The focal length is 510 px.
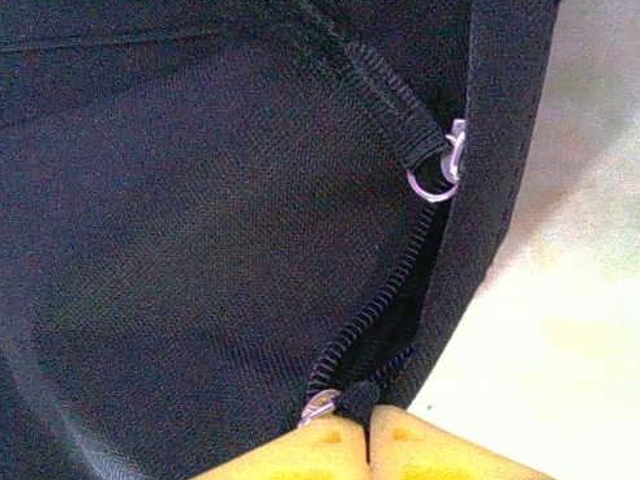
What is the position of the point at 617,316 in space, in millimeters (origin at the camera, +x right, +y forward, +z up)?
(87, 143, -22)

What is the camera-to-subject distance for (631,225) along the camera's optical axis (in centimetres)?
14.1

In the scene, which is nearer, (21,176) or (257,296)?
(257,296)

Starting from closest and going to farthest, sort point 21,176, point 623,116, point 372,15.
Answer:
point 623,116, point 372,15, point 21,176

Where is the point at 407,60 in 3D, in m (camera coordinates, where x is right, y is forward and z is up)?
(0.028, 0.160, 0.057)

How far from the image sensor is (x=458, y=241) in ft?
0.419

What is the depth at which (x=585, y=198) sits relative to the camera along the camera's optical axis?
0.481 ft

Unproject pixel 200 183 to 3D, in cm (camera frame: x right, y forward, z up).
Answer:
(-3.8, 16.6, 1.8)

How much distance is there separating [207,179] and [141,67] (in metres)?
0.054

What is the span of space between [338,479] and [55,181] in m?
0.158

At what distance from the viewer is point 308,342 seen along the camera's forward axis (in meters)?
0.148

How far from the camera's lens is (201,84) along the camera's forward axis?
17.5 cm

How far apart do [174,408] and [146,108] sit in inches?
3.94

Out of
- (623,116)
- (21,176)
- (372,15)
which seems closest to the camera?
(623,116)

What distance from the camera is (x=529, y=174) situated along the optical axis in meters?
0.154

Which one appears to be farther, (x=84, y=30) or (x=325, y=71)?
(x=84, y=30)

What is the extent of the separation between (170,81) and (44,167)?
2.14 inches

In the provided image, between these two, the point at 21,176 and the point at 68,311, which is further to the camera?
the point at 21,176

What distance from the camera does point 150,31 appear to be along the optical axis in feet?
0.609

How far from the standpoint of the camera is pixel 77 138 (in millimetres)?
185

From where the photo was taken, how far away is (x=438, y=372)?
0.557 ft

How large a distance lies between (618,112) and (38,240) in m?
0.189
